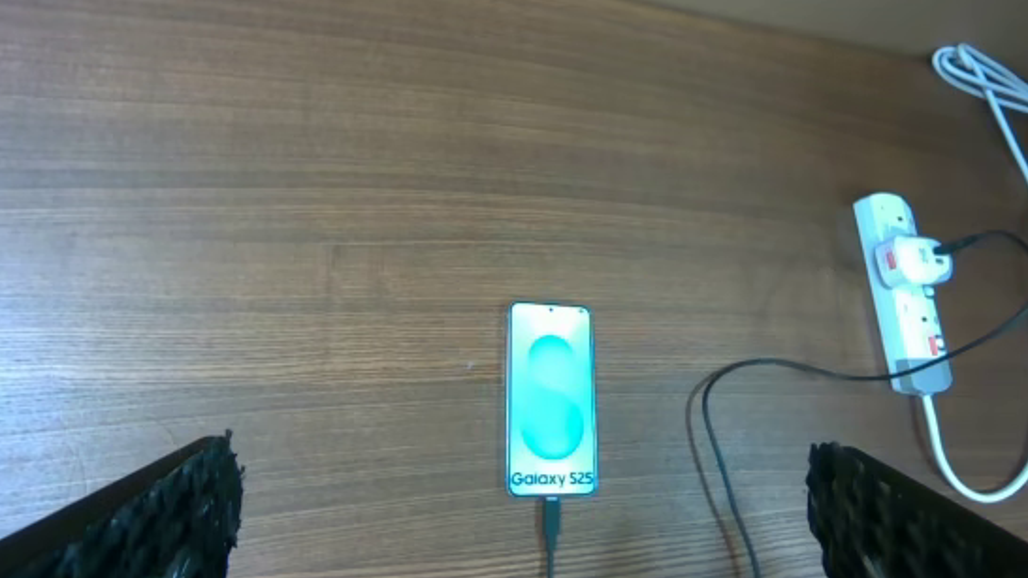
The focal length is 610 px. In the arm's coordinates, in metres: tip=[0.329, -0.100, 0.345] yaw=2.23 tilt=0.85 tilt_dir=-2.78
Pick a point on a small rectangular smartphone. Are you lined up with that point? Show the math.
Small rectangular smartphone: at (548, 356)
Going straight down, the gripper lands at: (364, 476)
Gap right in the image ≈ 0.132 m
Gap up in the image ≈ 0.092 m
Image right, in the arm's axes = (cos(yaw), sin(yaw)) = (cos(2.23), sin(2.23)) = (-0.612, 0.790)
Image up, in the arm's axes = (-sin(yaw), cos(yaw)) = (-0.790, -0.612)
Move = gap right * image right + gap up * image up = 0.132 * (-0.612, 0.790) + 0.092 * (-0.790, -0.612) = (-0.153, 0.048) m
Goal = tip + move = (0.329, -0.100) + (-0.153, 0.048) = (0.176, -0.052) m
Distance to move = sqrt((-0.153)^2 + 0.048^2) = 0.160 m
Lined up (within 0.02 m)? 0.160 >= 0.02, so no
